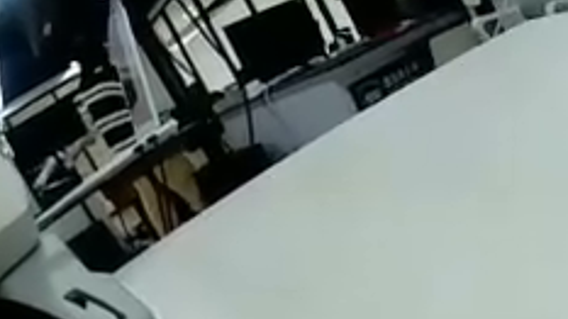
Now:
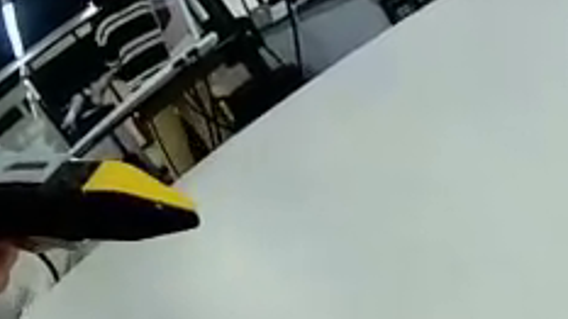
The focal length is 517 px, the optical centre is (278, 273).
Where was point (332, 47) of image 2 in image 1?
[299, 131]
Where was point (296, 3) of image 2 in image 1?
[268, 83]
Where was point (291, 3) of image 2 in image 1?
[264, 83]
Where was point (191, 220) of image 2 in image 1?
moved
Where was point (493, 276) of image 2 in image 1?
out of view
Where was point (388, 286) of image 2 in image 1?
out of view
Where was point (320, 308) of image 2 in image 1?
out of view
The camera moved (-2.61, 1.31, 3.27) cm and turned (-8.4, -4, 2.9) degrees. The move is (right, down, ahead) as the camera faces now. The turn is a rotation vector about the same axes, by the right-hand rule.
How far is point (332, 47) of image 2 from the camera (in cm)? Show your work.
In image 1: (299, 131)
Lens distortion: too large to triangulate
Depth by eye ~ 215.5 cm
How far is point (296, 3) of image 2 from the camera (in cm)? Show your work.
In image 1: (268, 83)
Lens distortion: too large to triangulate
Depth by eye ~ 229.5 cm
